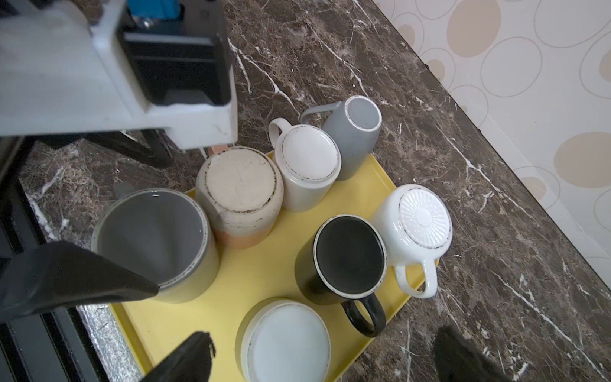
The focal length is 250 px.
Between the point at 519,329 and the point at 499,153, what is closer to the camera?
the point at 519,329

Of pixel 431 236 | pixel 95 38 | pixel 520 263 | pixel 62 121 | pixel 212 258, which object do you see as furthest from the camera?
pixel 520 263

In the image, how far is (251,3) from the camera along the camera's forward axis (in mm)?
500

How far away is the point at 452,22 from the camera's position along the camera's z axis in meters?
0.53

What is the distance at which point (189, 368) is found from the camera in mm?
81

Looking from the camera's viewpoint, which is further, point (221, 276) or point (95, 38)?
point (221, 276)

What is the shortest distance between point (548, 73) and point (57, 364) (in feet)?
2.59

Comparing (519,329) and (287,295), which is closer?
(287,295)

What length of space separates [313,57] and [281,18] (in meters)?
0.10

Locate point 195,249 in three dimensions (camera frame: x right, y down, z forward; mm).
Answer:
(-84, 43, 199)

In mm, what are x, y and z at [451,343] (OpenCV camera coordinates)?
(49, 48, 78)

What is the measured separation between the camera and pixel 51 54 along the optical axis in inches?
3.47

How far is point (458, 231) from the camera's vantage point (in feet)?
1.35

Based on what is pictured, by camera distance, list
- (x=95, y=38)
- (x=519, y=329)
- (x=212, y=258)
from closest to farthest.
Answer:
(x=95, y=38) < (x=212, y=258) < (x=519, y=329)

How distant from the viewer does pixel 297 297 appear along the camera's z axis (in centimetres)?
30.9

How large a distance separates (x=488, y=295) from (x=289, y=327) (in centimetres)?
35.7

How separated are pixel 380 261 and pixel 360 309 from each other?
0.345 ft

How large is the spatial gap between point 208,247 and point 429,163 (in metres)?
0.41

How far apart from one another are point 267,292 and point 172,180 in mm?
179

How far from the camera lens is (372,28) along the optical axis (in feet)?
1.88

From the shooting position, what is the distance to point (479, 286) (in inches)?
14.85

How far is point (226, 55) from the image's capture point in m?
0.10

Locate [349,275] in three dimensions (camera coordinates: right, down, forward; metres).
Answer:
(0.043, 0.077, 0.236)
